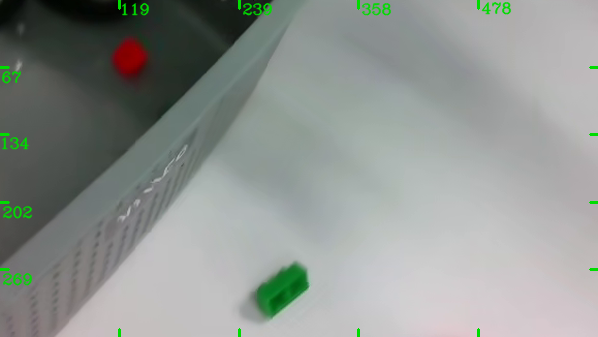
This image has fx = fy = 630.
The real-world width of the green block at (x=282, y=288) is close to 18 mm.
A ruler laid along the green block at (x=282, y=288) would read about 35 mm.
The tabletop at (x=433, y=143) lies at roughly 452 mm from the camera.
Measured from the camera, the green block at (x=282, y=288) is 345 mm away.
